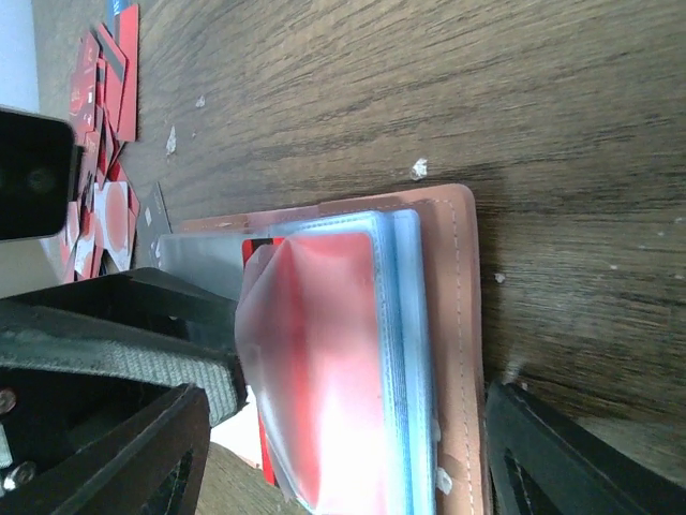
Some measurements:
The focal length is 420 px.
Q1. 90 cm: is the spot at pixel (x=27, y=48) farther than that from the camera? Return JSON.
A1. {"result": false}

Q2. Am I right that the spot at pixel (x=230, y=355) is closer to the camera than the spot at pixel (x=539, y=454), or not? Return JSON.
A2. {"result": false}

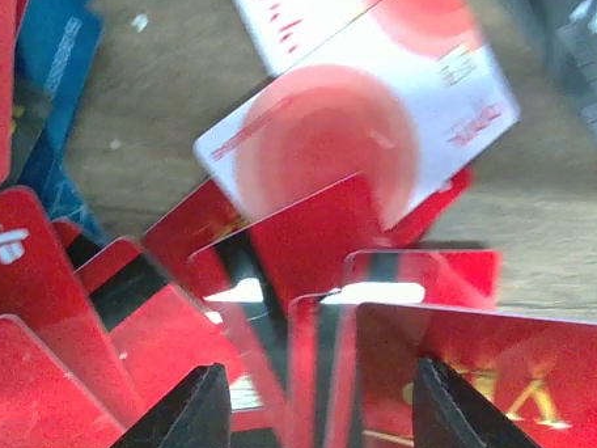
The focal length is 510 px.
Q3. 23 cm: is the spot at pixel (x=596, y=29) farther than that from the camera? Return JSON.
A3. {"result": false}

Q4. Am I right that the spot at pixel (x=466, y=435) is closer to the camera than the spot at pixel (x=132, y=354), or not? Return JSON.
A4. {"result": true}

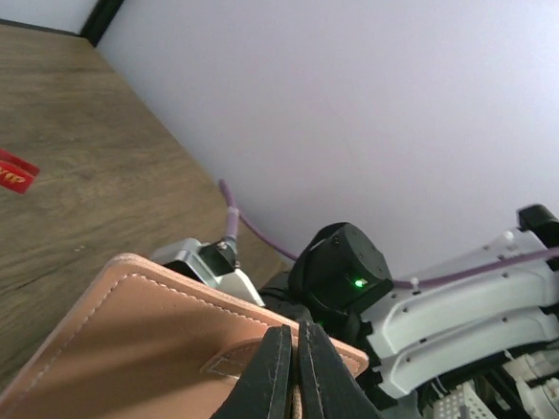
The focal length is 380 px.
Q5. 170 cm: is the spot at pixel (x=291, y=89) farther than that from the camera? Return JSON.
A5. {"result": false}

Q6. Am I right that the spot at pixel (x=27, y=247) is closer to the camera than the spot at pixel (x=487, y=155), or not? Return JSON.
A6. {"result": true}

